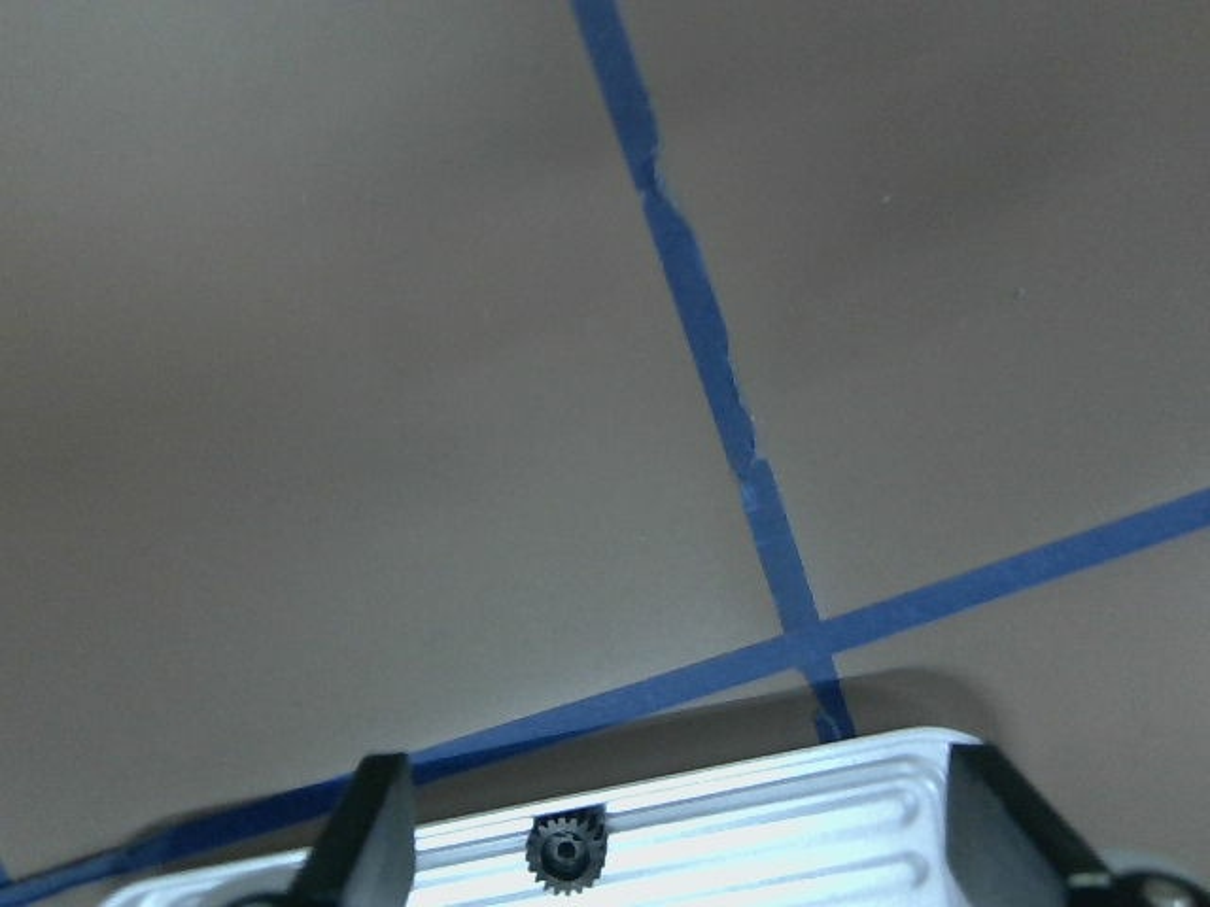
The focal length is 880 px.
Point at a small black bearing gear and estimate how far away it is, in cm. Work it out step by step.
Position in the image: (564, 849)
Opposite edges: (529, 859), (605, 846)
Span in the image = √((605 − 529)² + (859 − 846)²) = 77 px
Actual span ≈ 2.0 cm
Distance = focal length × actual span / span in the image = 880 × 2.0 / 77 = 22.9 cm
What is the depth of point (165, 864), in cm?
25.0
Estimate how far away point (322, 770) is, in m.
0.24
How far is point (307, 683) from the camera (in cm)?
23.9
